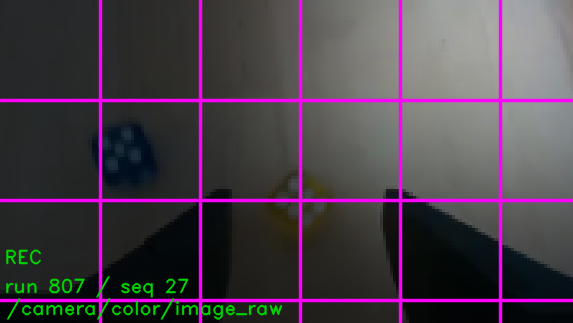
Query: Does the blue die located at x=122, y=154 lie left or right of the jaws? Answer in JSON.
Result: {"answer": "left"}
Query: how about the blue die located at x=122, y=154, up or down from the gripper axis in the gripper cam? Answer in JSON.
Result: {"answer": "up"}
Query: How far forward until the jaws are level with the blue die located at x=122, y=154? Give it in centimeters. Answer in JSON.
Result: {"answer_cm": 0.7}
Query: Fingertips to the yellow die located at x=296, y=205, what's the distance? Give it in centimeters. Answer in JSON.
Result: {"answer_cm": 0.4}
